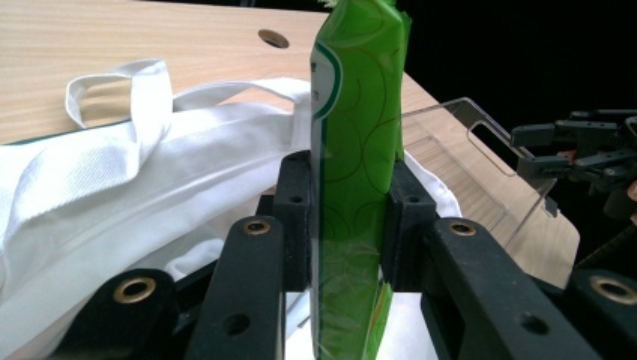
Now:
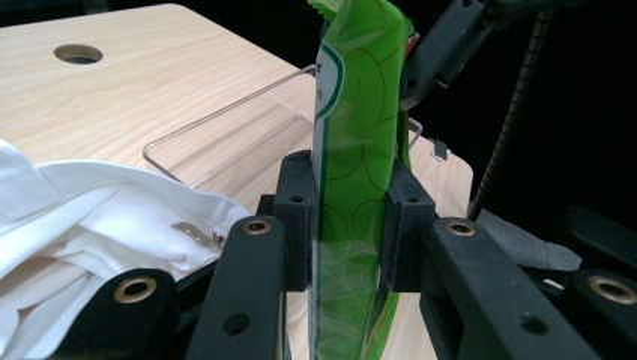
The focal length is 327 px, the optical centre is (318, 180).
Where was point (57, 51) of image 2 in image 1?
[259, 33]
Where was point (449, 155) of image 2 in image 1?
[559, 214]
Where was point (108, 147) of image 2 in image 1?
hidden
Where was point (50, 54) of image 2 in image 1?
[256, 34]
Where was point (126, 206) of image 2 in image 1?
hidden
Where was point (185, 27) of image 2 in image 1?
hidden
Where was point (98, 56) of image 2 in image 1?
[284, 43]
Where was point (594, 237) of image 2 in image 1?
out of view
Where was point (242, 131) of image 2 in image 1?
hidden
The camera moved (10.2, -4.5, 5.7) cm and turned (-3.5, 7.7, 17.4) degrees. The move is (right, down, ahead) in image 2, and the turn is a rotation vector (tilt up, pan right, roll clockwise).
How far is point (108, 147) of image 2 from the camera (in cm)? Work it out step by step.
Same point in image 1: hidden, so can't triangulate
Depth ≈ 31.6 cm
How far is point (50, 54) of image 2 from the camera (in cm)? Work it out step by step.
Same point in image 1: (256, 34)
Lens distortion: small
With the camera's turn undone = (256, 34) rotated by (3.5, -7.7, -17.4) degrees = (159, 37)
Disparity in x = 159 - 50 = 109 px
Pixels from centre = 159 - 318 = -159 px
Depth = (focal length * move right - pixels from centre * move ahead) / disparity = (327 * 10.2 - (-159) * 5.7) / 109 = (3335.4 - (-906.3)) / 109 = 4241.7 / 109 = 38.9 cm
